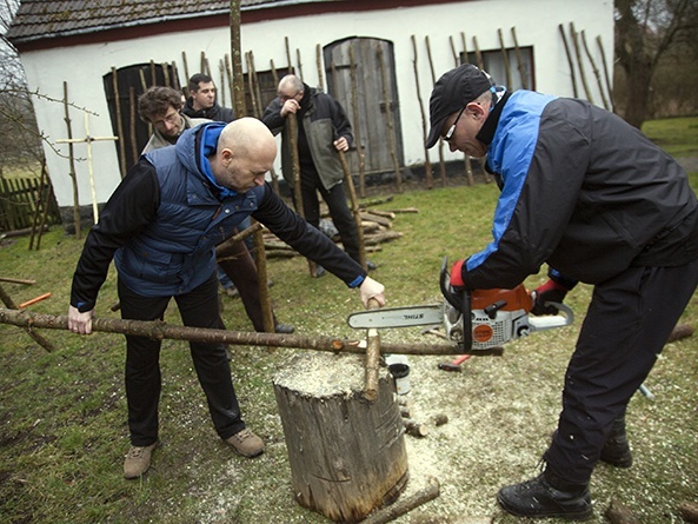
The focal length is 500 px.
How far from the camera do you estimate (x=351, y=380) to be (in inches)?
101

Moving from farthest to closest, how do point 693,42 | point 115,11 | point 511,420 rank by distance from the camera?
point 693,42, point 115,11, point 511,420

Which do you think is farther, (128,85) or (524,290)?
(128,85)

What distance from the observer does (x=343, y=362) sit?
9.16 feet

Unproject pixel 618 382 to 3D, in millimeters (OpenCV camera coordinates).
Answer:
(1271, 566, 2356)

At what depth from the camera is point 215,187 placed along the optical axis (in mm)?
2542

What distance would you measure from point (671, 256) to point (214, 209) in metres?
2.19

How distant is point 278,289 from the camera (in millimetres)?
6067

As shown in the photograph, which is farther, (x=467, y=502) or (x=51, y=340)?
(x=51, y=340)

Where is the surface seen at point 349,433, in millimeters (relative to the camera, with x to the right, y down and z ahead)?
(0, 862, 2500)

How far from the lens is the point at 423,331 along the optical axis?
15.0ft

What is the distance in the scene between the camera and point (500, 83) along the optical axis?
11.0 metres

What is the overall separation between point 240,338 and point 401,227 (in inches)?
218

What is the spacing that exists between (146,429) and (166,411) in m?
0.62

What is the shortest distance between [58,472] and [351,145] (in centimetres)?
418

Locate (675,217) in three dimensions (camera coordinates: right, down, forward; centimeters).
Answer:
(141, -19, 216)

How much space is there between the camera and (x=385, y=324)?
279 cm

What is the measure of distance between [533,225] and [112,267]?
24.5 feet

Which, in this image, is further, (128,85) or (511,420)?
(128,85)

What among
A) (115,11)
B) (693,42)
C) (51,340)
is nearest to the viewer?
(51,340)

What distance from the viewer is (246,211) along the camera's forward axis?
2760 millimetres

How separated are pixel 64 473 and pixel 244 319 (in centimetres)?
224

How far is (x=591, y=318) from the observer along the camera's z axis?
7.82 feet
